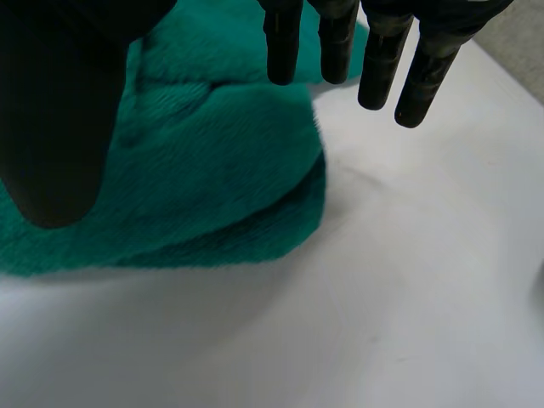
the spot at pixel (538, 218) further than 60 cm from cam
No

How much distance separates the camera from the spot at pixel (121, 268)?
Approx. 15.0 cm

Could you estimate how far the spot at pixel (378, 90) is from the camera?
Approx. 15.0 cm

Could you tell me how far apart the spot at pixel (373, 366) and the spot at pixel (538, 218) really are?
Approx. 27.5 cm

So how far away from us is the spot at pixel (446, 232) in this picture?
Approx. 26.0 cm

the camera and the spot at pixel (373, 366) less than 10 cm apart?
No

